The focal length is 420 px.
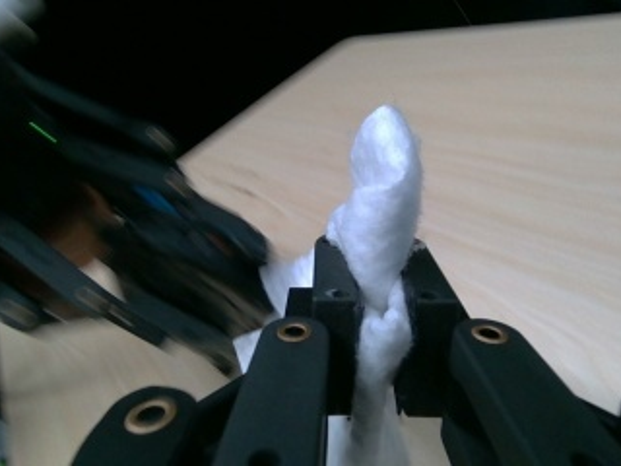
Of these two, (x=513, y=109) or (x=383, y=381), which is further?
(x=513, y=109)

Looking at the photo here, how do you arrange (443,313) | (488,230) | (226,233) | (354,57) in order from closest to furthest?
1. (443,313)
2. (226,233)
3. (488,230)
4. (354,57)

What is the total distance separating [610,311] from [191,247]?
0.623 ft

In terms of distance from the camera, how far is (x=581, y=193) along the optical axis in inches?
9.72

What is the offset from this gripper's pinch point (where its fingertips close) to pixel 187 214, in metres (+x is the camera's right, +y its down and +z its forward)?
(-0.062, -0.014, 0.058)

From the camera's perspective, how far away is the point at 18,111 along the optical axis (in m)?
0.164

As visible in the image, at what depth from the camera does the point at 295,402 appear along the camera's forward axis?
5.4 cm

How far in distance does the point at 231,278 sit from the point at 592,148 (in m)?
0.251

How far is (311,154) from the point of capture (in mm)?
427

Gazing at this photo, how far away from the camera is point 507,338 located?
0.065 m

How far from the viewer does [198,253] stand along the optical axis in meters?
0.169

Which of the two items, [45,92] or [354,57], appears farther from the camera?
[354,57]

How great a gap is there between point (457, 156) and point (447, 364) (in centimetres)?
27.8

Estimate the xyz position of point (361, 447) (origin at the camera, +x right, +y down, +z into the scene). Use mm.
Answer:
(10, 43, 84)

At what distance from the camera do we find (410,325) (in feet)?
0.256

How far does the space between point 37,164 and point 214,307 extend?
8.9cm

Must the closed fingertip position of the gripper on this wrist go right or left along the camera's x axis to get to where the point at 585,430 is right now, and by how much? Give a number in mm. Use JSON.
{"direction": "right", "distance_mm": 19}

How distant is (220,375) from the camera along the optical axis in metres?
0.262

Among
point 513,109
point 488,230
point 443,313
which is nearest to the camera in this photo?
point 443,313

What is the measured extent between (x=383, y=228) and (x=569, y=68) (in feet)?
1.192

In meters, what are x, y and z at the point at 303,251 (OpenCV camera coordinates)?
(-0.005, 0.014, 0.316)

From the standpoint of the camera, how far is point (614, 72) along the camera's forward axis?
12.64 inches

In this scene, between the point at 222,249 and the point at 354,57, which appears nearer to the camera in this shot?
the point at 222,249

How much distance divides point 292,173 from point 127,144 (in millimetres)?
244

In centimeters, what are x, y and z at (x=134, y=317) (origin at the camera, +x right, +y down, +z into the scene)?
(-6.2, 3.0, 15.2)

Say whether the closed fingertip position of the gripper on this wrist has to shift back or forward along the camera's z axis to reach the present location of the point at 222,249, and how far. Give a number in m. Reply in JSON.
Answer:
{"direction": "forward", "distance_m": 0.057}

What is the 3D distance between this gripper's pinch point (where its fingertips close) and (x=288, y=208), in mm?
261
